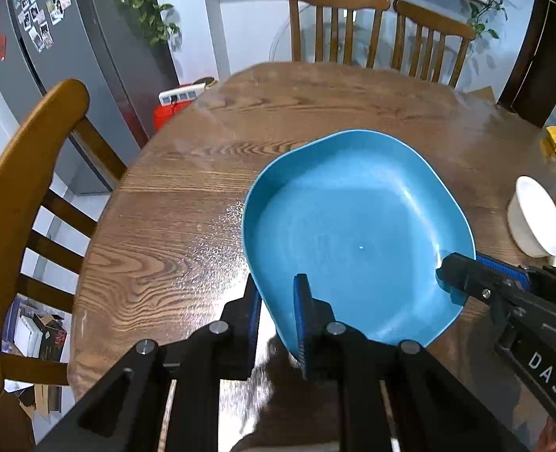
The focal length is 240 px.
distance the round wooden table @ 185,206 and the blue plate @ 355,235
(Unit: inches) approximately 6.7in
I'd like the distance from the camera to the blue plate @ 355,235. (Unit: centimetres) approximately 14.1cm
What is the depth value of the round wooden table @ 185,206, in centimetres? approximately 23.1cm
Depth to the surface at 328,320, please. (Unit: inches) approximately 3.3in
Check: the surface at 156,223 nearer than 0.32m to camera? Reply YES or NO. YES
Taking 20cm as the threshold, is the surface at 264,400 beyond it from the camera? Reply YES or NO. NO
